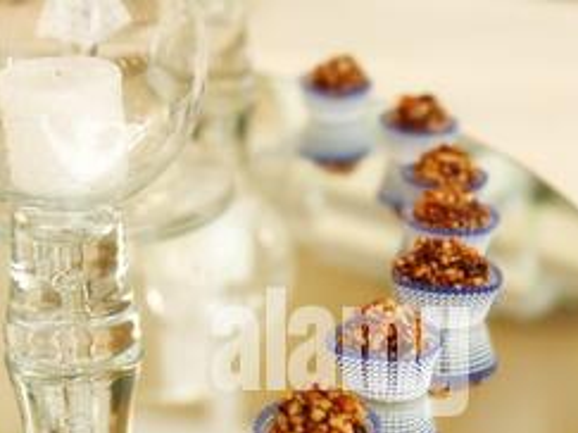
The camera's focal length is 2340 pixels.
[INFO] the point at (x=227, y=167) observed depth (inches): 41.6
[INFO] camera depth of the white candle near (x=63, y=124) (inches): 33.6
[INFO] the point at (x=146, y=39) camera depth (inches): 36.5
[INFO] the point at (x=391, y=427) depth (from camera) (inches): 32.9
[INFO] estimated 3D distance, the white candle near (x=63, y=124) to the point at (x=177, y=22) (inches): 3.6
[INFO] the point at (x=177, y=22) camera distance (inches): 36.3
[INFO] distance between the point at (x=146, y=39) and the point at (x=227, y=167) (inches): 5.5
